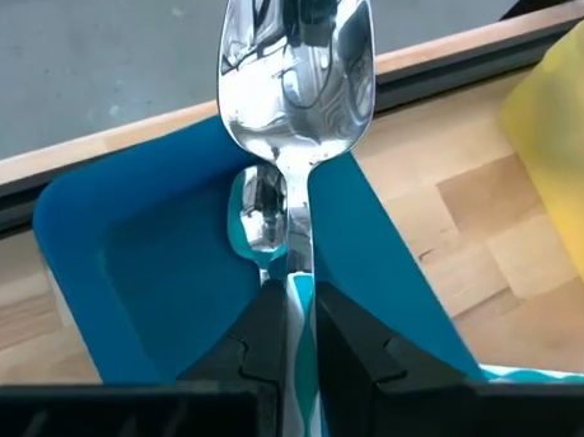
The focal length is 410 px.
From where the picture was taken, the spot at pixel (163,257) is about 21 centimetres away.
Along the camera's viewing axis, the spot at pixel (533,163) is 27 centimetres out.
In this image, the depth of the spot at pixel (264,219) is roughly 20 centimetres.
